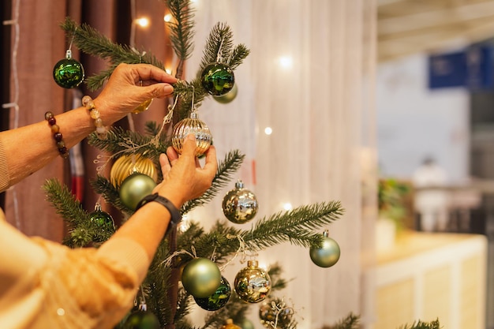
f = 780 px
Going straight from the black wristwatch seen at <163, 203> to the christmas ornament seen at <131, 168> covers 0.25 m.
The Euclidean distance from the point at <9, 138> to the beaded bracelet seen at <57, 135> measures 0.07 m.
The estimated depth of the point at <9, 138> from the camera is 1.23 m.
The black wristwatch seen at <163, 203> has a depth from the camera of 1.01 m.
The z-distance from the camera to the beaded bracelet seen at <57, 135> is 1.23 m.
Weighing the point at <58, 134> against the point at <28, 217> for camera distance, the nearer is the point at <58, 134>.
As far as I can tell, the christmas ornament seen at <131, 168> is 1.25 m from the camera.
The camera sees the point at <185, 110> at a depth of 1.24 m.
